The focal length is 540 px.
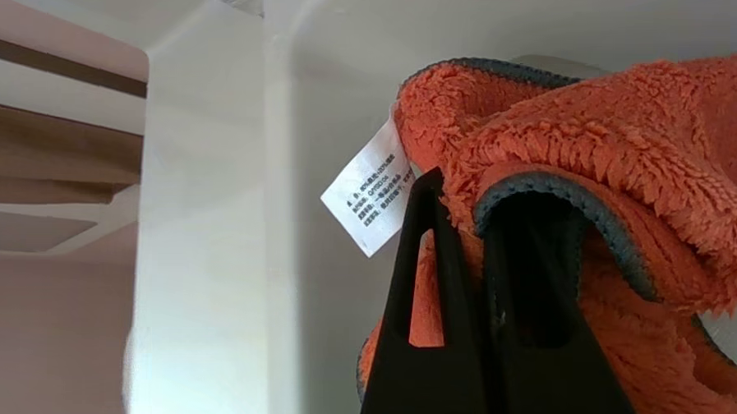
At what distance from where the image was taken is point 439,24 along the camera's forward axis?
0.602 feet

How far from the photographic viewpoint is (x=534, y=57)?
0.20 meters

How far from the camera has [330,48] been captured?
18.1 cm

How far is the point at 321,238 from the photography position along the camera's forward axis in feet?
0.56

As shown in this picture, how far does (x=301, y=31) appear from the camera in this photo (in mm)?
180

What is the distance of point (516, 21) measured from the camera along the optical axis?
182 millimetres

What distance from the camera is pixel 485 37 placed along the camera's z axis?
0.620ft

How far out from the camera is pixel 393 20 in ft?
0.59
